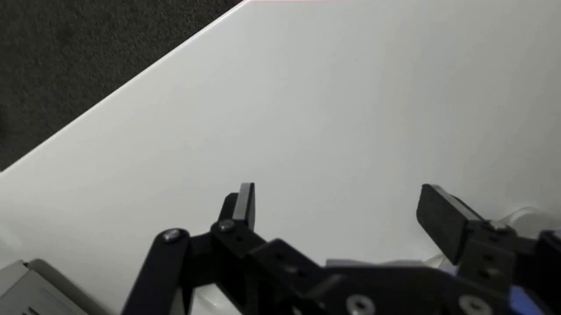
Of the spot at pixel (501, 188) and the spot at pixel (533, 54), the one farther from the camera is the spot at pixel (501, 188).
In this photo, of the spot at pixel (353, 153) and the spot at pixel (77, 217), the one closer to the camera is the spot at pixel (353, 153).
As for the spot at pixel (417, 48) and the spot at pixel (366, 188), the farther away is the spot at pixel (366, 188).
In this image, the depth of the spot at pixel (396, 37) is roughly 273 millimeters.
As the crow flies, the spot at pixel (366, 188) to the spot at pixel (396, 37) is 158 millimeters.
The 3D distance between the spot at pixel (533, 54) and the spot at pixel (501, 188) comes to 134 millimeters.
